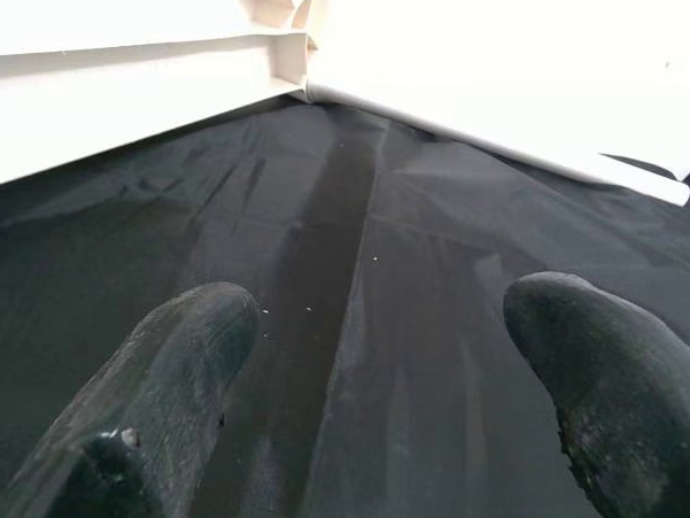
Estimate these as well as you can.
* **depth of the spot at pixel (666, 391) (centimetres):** 6.1
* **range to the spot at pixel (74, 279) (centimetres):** 23.2
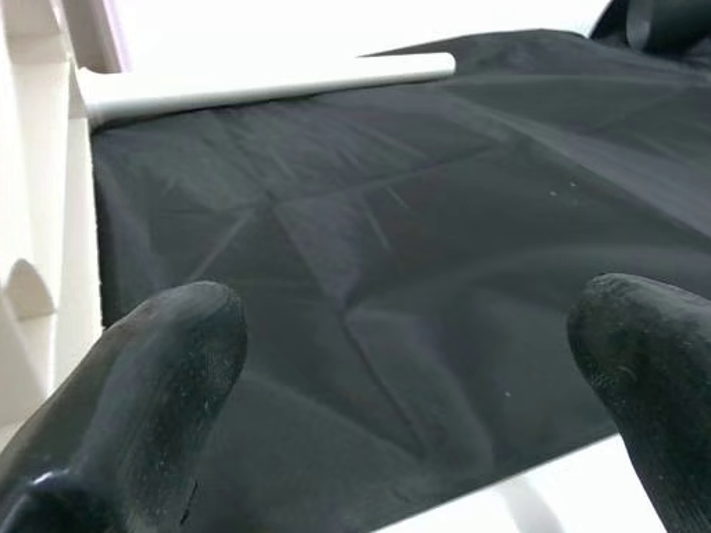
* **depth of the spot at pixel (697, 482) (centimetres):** 6.8
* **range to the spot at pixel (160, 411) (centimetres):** 6.7
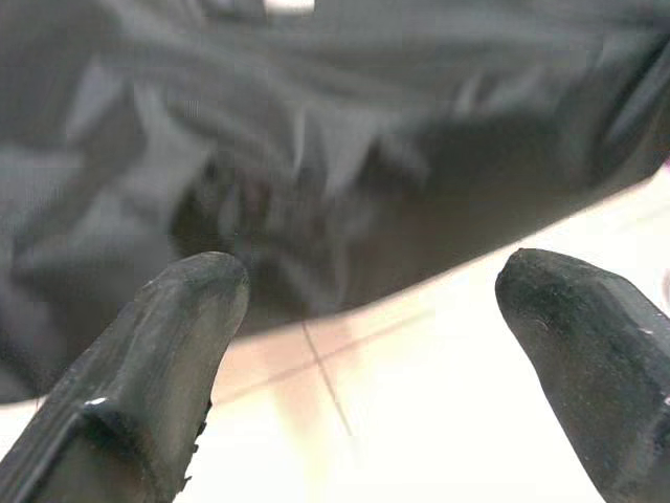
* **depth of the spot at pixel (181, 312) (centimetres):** 6.8
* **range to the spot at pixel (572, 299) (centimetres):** 7.3
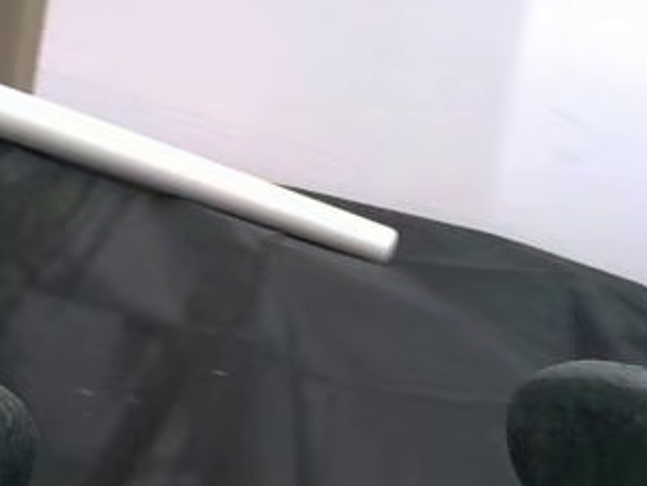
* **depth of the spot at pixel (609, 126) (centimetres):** 66.3
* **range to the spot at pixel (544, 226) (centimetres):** 67.4
